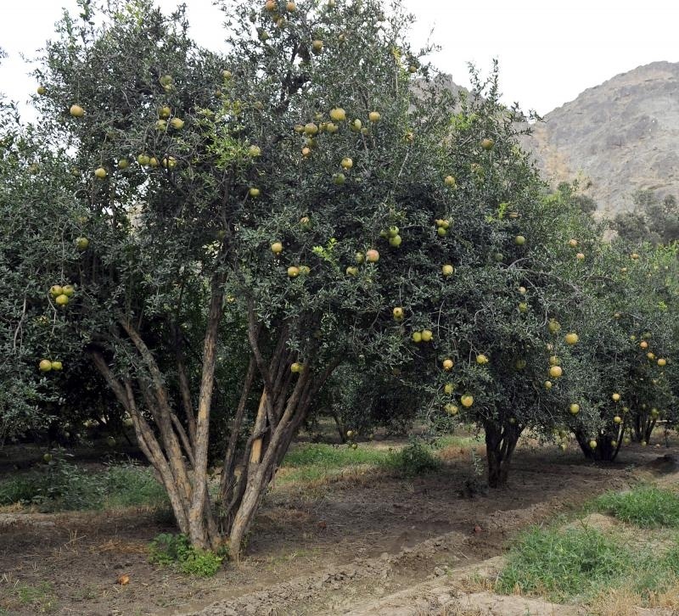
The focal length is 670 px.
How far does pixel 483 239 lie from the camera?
6582 mm

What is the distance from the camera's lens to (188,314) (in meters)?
8.95

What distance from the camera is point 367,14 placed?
7.18 meters

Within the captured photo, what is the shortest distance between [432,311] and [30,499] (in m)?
7.69

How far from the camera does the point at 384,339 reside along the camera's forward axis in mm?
6109

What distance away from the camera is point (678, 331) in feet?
43.4

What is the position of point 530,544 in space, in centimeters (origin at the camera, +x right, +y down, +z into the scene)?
(200, 248, 700)

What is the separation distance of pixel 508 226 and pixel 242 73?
3242 mm

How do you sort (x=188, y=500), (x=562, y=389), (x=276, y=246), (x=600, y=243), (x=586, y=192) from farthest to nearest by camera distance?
1. (x=586, y=192)
2. (x=600, y=243)
3. (x=562, y=389)
4. (x=188, y=500)
5. (x=276, y=246)

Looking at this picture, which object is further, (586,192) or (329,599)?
(586,192)

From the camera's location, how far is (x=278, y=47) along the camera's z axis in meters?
7.19

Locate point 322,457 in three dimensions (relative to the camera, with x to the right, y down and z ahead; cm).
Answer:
(-41, 355, 1576)

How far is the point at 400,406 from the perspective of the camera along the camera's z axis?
12039 mm

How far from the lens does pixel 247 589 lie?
249 inches

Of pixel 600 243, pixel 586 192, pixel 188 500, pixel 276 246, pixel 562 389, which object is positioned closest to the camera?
pixel 276 246

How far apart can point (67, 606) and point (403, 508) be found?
18.9 ft

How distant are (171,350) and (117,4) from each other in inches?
159

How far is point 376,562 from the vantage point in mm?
7195

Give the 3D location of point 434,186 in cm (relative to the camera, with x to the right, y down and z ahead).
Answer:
(91, -117, 638)

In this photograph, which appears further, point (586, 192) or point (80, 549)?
point (586, 192)

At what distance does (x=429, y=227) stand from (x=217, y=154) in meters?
2.23

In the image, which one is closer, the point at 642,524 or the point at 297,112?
the point at 297,112

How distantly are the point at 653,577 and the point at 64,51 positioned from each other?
7.57 metres
